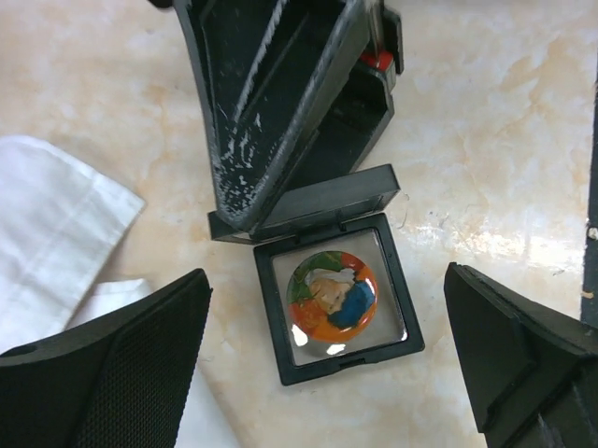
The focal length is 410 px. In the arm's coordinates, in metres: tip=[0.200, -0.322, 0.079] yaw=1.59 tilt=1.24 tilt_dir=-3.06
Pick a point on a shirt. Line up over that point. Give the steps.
Shirt: pixel (13, 233)
Spot straight below the gripper: (345, 295)
Offset right in the image ~ -0.162 m
Offset up in the image ~ 0.030 m
Image right, in the arm's axes = (cos(yaw), sin(yaw)) = (cos(1.59), sin(1.59)) = (-0.019, 1.000)
Image up, in the arm's axes = (-sin(yaw), cos(yaw)) = (-1.000, -0.019)
Move = offset right * image right + offset up * image up = -0.162 * (-0.019, 1.000) + 0.030 * (-1.000, -0.019) = (-0.027, -0.163) m
Target = tip + move = (0.200, -0.322) + (-0.027, -0.163) = (0.173, -0.485) m
Length of the move = sqrt((-0.027)**2 + (-0.163)**2) = 0.165 m
Already lined up (within 0.02 m)? 0.165 >= 0.02, so no
